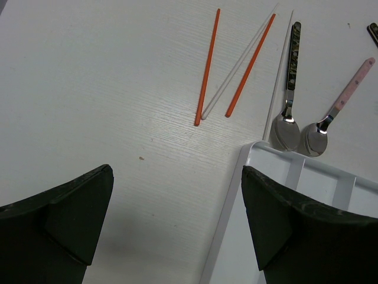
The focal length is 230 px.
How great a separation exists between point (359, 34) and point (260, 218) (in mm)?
437

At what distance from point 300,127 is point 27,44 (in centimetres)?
41.6

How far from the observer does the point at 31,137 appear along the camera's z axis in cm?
30.9

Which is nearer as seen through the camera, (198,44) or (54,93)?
(54,93)

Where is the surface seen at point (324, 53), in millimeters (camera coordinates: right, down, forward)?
(228, -147, 375)

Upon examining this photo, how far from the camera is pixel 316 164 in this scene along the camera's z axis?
1.090ft

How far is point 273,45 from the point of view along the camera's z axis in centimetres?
36.6

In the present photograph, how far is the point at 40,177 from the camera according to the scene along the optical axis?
1.002 ft

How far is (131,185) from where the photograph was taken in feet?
1.04

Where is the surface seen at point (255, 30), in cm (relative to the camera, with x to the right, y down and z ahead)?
(11.3, -18.0, 36.5)

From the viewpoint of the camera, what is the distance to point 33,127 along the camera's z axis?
0.31 m

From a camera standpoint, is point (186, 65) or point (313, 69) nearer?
point (186, 65)

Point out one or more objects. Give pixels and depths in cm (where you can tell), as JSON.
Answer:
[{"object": "pink-handled spoon", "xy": [339, 106], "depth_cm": 36.0}, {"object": "clear tray", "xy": [235, 248]}, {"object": "dark-handled spoon", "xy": [290, 88], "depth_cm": 35.2}, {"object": "thin white stick", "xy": [236, 66], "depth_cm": 35.2}]

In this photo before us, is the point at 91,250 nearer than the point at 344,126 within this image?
Yes

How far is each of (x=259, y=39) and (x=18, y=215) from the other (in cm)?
38.8

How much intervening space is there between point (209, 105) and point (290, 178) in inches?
6.23

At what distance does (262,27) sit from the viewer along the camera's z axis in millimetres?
367

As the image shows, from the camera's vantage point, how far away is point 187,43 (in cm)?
34.9
